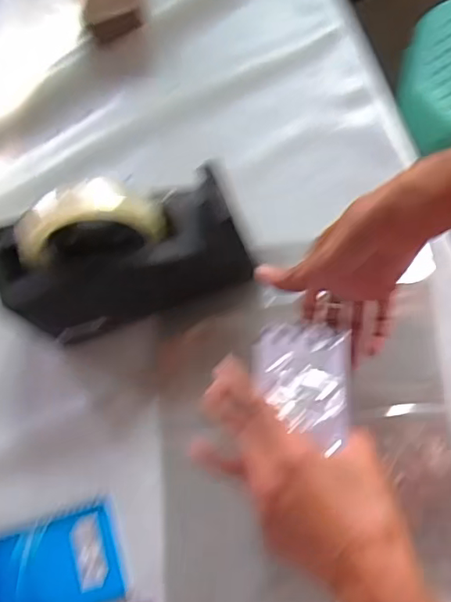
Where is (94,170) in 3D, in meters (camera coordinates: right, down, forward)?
(-0.119, -0.121, 0.601)

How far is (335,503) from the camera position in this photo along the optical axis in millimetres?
258

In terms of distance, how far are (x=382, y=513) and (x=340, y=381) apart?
0.10 meters

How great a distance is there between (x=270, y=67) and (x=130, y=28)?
138mm

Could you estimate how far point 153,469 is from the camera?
1.509ft

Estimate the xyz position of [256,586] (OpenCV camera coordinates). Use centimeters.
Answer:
(2.7, 24.0, 41.3)

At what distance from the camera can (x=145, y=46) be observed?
1.994 feet

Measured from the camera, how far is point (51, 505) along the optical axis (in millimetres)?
469

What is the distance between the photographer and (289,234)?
52.1 cm

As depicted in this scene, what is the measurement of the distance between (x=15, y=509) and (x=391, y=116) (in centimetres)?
50.9

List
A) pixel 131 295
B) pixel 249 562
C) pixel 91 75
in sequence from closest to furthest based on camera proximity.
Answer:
pixel 249 562 → pixel 131 295 → pixel 91 75

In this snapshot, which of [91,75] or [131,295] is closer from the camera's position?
[131,295]

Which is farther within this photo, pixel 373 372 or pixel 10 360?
pixel 10 360

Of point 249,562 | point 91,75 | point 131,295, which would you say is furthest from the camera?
point 91,75

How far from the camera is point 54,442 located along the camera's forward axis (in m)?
0.49

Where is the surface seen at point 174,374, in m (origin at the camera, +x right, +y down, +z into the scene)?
(-0.039, 0.070, 0.484)

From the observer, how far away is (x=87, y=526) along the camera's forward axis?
17.84 inches

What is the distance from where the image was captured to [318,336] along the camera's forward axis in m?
0.35

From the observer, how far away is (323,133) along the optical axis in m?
0.57

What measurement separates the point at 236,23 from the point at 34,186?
0.27m

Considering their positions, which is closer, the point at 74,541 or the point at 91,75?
the point at 74,541

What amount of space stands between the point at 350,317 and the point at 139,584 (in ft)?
0.92

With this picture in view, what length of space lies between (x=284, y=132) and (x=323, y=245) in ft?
0.77
